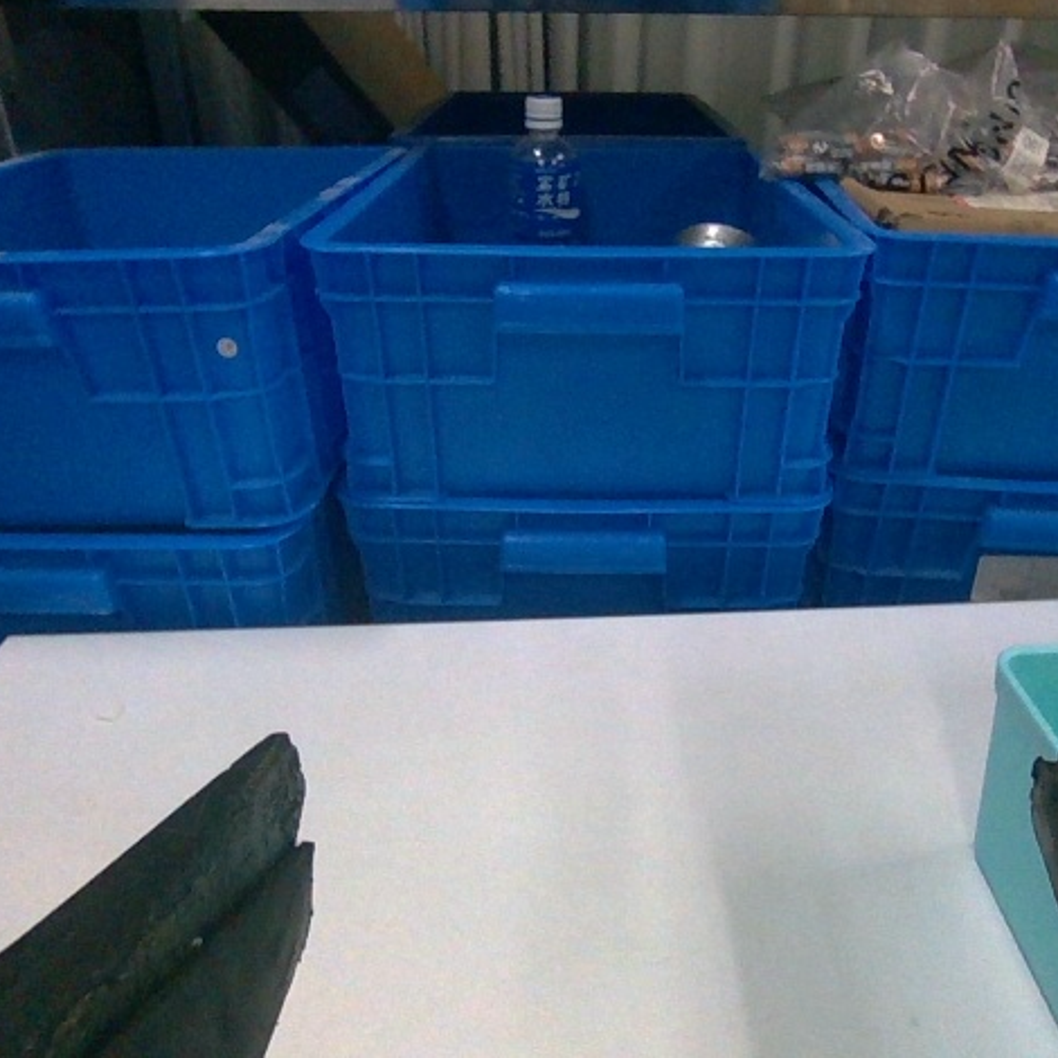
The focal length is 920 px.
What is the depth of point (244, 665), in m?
0.513
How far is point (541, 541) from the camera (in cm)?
57.0
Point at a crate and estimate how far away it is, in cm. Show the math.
Position in the image: (629, 365)
Edges: (334, 320), (845, 320)
Size in the image = 845 − 334 = 511 px
Real size ≈ 28.9 cm
Distance = focal length × real size ÷ size in the image = 920 × 28.9 ÷ 511 = 52.0 cm
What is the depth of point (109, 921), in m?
0.071
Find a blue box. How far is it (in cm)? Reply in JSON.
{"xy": [1023, 359], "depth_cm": 56.5}
